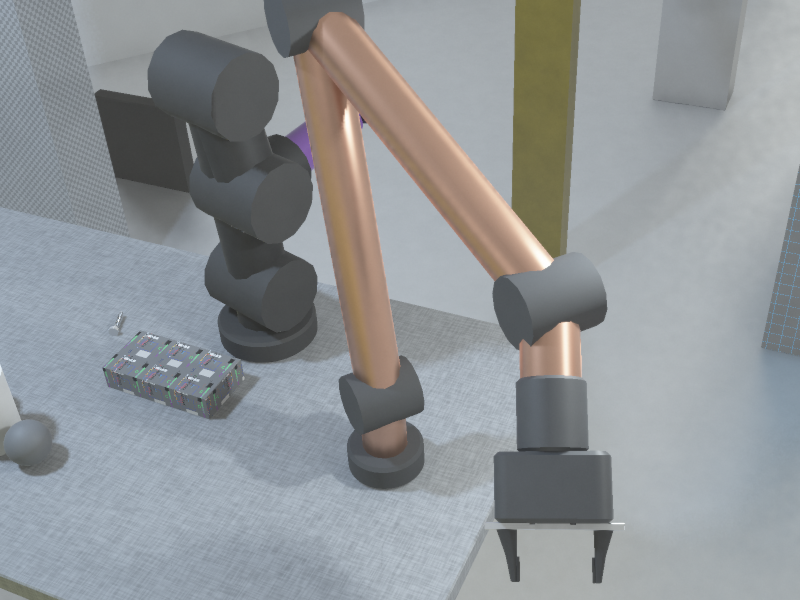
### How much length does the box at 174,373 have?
Approx. 0.17 m

